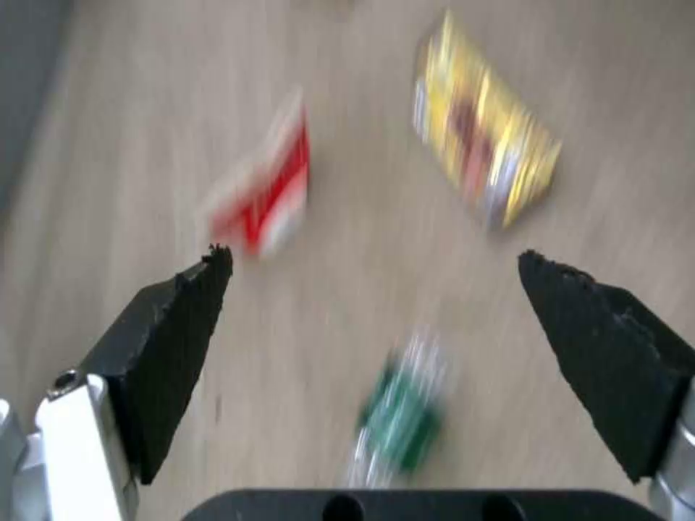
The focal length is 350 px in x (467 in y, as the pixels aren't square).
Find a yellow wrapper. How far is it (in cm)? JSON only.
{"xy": [481, 153], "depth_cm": 35.5}
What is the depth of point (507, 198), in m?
0.333
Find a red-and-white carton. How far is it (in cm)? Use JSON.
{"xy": [264, 191], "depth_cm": 44.3}
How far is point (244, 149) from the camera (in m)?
0.498
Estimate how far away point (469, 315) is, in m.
0.326
